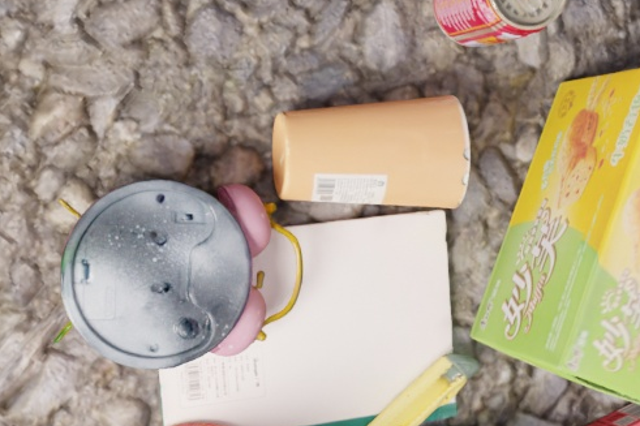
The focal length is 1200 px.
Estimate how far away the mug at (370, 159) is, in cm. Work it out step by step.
Edges: (272, 152), (470, 152)
True span ≈ 13.4 cm
Span in the image = 470 − 272 = 198 px
Distance from the camera = focal length × true span / span in the image = 1200 × 13.4 / 198 = 81.2 cm
